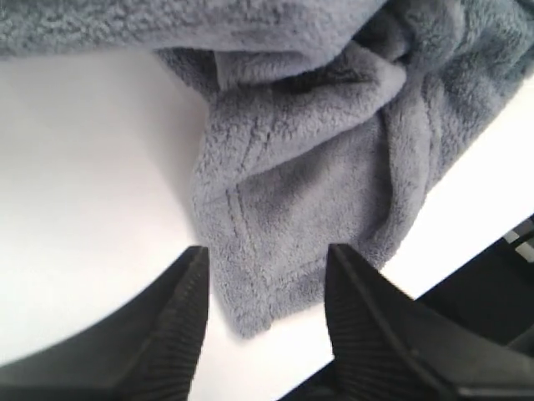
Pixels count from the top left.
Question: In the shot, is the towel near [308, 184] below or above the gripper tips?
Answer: The towel near [308, 184] appears above the gripper tips in the shot.

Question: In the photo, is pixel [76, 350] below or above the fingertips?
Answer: Pixel [76, 350] appears below the fingertips in the photo.

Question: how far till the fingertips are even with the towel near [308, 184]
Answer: Looks like 0.084 m.

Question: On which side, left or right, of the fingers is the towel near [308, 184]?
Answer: The towel near [308, 184]? right.

